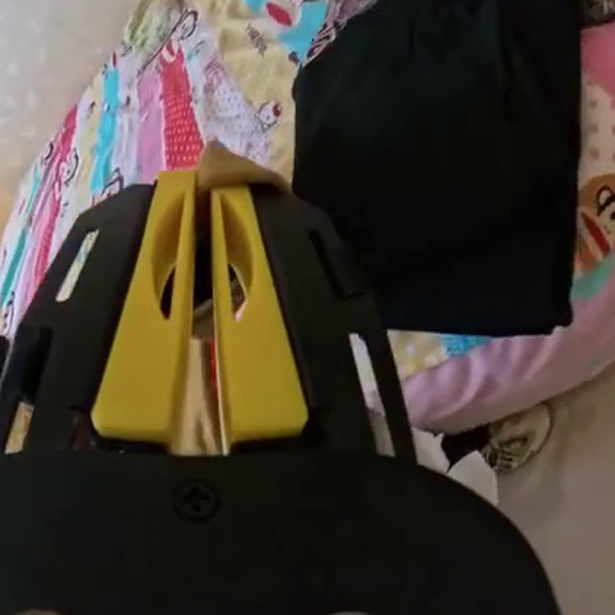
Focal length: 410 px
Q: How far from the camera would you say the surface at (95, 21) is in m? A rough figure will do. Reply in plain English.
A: I'd estimate 1.3 m.
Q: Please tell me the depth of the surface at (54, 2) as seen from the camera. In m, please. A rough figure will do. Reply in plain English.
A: Roughly 1.2 m.
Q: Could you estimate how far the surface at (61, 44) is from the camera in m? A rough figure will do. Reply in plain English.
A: Maybe 1.3 m.
